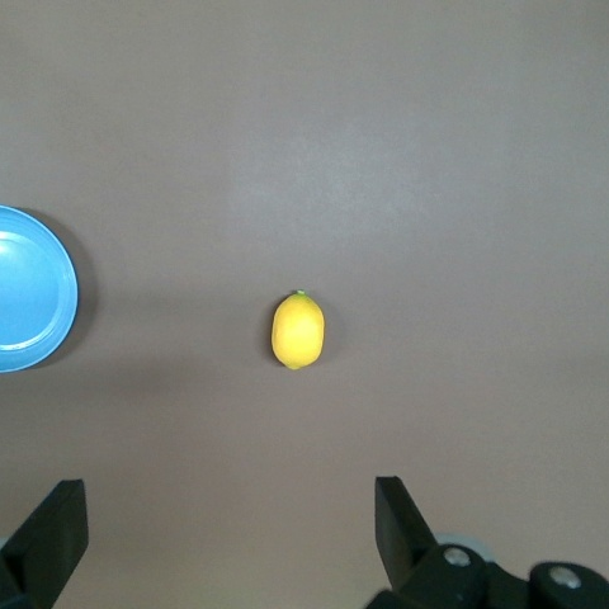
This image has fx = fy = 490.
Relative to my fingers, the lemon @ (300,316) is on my right.
